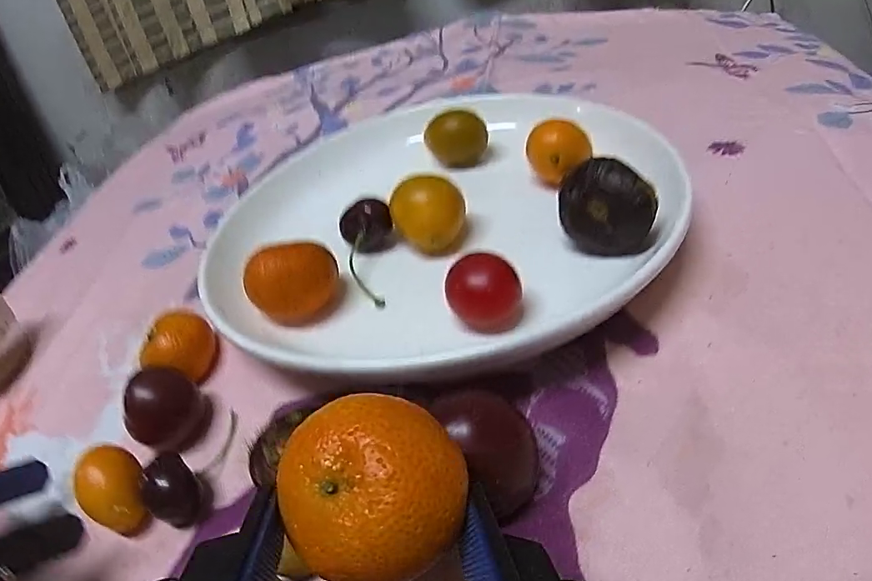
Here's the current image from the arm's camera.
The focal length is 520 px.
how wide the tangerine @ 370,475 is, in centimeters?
4.2
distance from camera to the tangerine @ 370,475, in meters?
0.099
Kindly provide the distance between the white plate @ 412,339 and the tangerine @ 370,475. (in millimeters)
120
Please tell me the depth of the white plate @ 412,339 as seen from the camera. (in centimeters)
21.3
